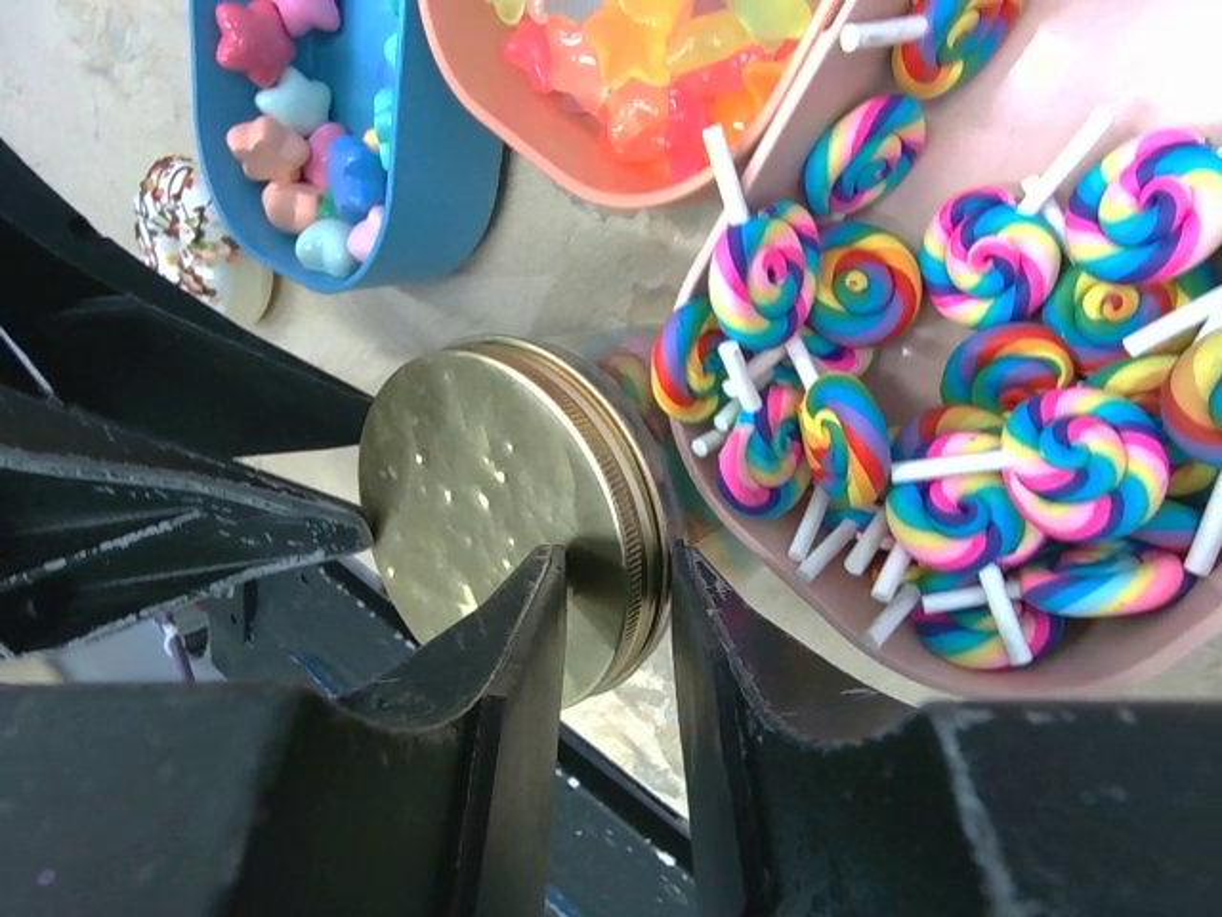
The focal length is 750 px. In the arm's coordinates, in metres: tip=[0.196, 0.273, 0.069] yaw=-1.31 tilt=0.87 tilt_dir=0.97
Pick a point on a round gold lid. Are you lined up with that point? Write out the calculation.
Round gold lid: pixel (499, 457)
Spot straight below the gripper: (619, 560)
Offset right in the image ≈ -0.026 m
Offset up in the image ≈ 0.017 m
Image right, in the arm's axes = (cos(yaw), sin(yaw)) = (cos(-1.31), sin(-1.31)) = (0.258, -0.966)
Image up, in the arm's axes = (-sin(yaw), cos(yaw)) = (0.966, 0.258)
Move = offset right * image right + offset up * image up = -0.026 * (0.258, -0.966) + 0.017 * (0.966, 0.258) = (0.010, 0.030) m
New position = tip + move = (0.196, 0.273) + (0.010, 0.030) = (0.206, 0.303) m
Length of the move = sqrt(0.010^2 + 0.030^2) = 0.032 m
Lined up (within 0.02 m)? 0.032 >= 0.02, so no
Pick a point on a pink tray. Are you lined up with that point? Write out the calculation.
Pink tray: pixel (1075, 56)
Spot straight below the gripper: (619, 560)
Offset right in the image ≈ 0.062 m
Offset up in the image ≈ 0.091 m
Image right, in the arm's axes = (cos(yaw), sin(yaw)) = (cos(-1.31), sin(-1.31)) = (0.258, -0.966)
Image up, in the arm's axes = (-sin(yaw), cos(yaw)) = (0.966, 0.258)
Move = offset right * image right + offset up * image up = 0.062 * (0.258, -0.966) + 0.091 * (0.966, 0.258) = (0.104, -0.036) m
New position = tip + move = (0.196, 0.273) + (0.104, -0.036) = (0.300, 0.237) m
Length of the move = sqrt(0.104^2 + (-0.036)^2) = 0.110 m
Lined up (within 0.02 m)? 0.110 >= 0.02, so no
